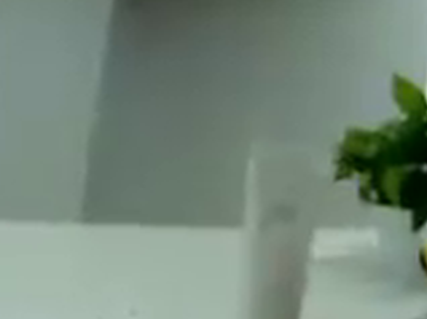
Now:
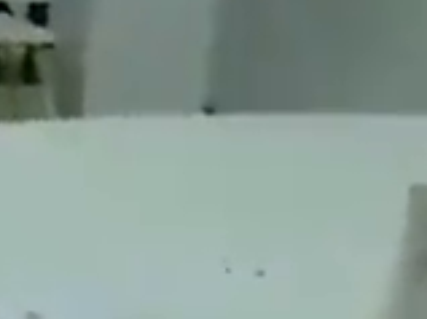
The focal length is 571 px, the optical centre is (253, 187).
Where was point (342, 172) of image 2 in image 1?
[213, 261]
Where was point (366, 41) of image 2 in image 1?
[235, 178]
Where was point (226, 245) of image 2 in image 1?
[104, 299]
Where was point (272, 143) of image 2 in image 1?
[145, 244]
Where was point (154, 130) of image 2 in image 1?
[33, 233]
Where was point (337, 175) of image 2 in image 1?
[207, 263]
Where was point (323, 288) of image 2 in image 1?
out of view
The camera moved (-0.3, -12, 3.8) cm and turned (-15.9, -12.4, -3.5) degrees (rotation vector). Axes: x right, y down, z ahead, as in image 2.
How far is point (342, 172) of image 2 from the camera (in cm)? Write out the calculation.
Same point in image 1: (213, 261)
Lens distortion: small
Without the rotation = (213, 261) rotated by (15.9, 12.4, 3.5) degrees = (338, 102)
Disparity in y = 102 - 172 = -70 px
Pixels from centre = 102 - 187 = -85 px
Depth = (focal length × move down - pixels from centre × move ahead) / disparity = (571 × (-12) - (-85) × 3.8) / (-70) = (-6852 - (-323)) / (-70) = -6529 / (-70) = 93.3 cm
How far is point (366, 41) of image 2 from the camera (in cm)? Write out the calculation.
Same point in image 1: (235, 178)
Lens distortion: too large to triangulate
Depth ≈ 300.2 cm
